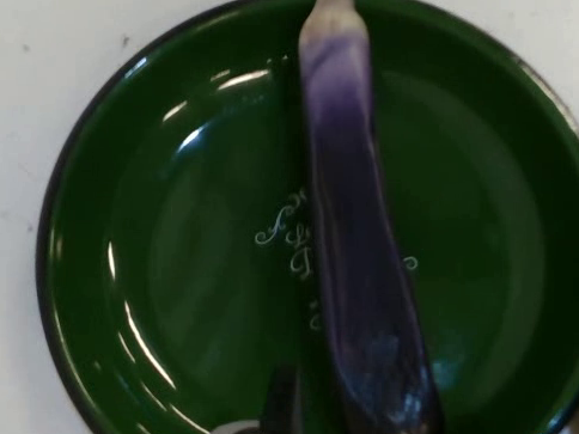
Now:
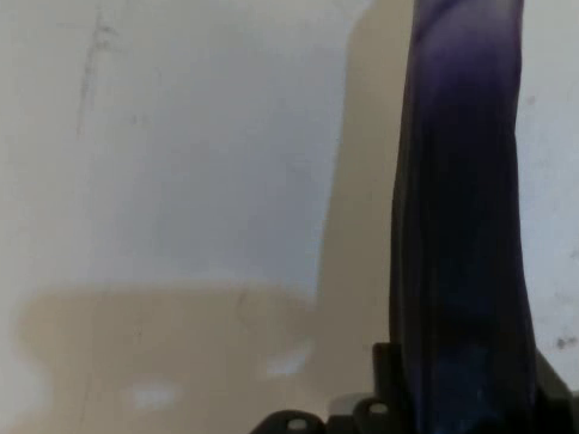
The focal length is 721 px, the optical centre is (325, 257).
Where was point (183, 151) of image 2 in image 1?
out of view
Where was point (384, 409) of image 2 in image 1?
on the gripper
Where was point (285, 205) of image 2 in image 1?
out of view
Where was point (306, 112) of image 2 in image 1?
out of view
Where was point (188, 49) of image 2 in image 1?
out of view
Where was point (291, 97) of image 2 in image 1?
out of view
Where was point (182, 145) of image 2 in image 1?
out of view
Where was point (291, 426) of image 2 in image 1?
on the gripper
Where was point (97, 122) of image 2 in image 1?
out of view
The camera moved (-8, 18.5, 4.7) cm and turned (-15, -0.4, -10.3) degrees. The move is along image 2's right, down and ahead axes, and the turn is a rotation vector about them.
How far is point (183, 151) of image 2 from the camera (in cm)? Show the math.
In image 1: out of view, so can't triangulate
Depth by eye ≈ 25.3 cm
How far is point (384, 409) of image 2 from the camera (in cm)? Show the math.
In image 1: it moves with the camera, so can't triangulate
Depth by eye ≈ 13.7 cm
